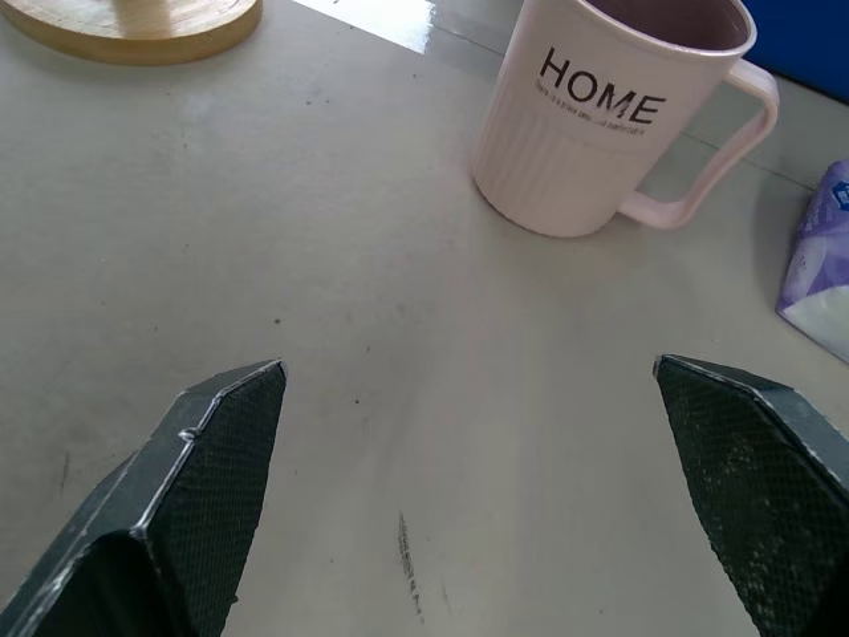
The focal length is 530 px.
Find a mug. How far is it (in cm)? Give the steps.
Position in the image: (602, 112)
Edges: (486, 118), (775, 118)
Size in the image = 775 − 486 = 289 px
True size ≈ 10.5 cm
Distance from the camera = focal length × true size ÷ size in the image = 530 × 10.5 ÷ 289 = 19.3 cm
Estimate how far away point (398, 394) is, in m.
0.174
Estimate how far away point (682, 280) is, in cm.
22.6
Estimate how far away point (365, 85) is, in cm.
25.8
